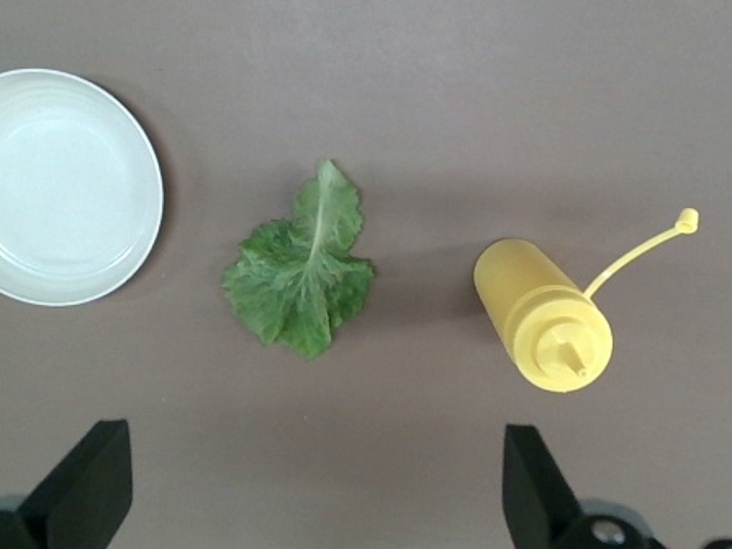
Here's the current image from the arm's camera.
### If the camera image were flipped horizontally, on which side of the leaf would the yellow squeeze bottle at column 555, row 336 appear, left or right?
left

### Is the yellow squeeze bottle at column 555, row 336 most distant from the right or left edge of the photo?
left

